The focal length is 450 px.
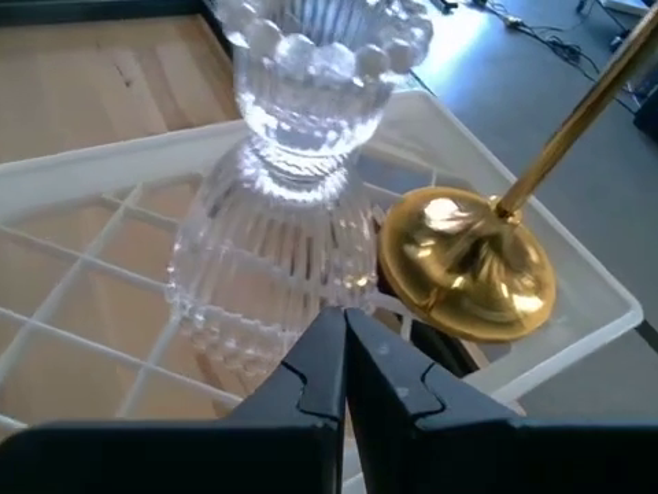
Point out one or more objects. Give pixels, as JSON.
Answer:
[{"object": "glass candle holder", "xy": [292, 206]}]

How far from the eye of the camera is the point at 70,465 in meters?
0.034

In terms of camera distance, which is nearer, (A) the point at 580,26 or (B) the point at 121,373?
(B) the point at 121,373

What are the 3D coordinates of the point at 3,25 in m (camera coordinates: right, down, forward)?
(-0.324, -0.220, 0.423)

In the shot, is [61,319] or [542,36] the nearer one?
[61,319]

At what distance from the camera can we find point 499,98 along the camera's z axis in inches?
83.95

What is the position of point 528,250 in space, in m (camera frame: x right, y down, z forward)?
(0.068, 0.001, 0.156)

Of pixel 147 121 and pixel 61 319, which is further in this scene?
pixel 147 121

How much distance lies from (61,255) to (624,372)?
4.994ft

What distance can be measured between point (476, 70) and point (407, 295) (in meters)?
2.388

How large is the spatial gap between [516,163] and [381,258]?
1.867 m

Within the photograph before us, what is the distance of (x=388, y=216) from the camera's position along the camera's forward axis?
0.540 ft

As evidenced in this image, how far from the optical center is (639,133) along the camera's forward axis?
218.6 cm

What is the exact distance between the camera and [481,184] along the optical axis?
189 mm

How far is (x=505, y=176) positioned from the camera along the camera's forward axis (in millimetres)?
188

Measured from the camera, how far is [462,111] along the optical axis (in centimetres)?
199.7

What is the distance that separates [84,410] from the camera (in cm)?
24.0

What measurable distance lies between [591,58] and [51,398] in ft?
10.037
